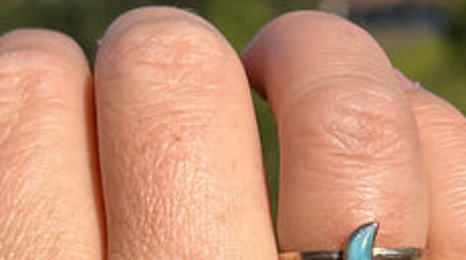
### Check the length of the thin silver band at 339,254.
approximately 2cm

